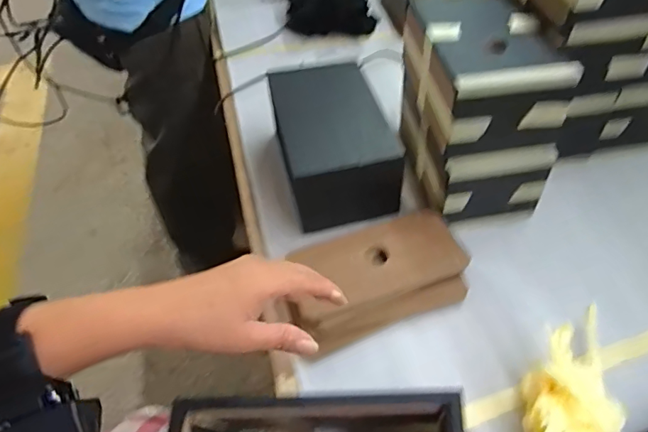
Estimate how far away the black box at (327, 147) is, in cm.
64.4
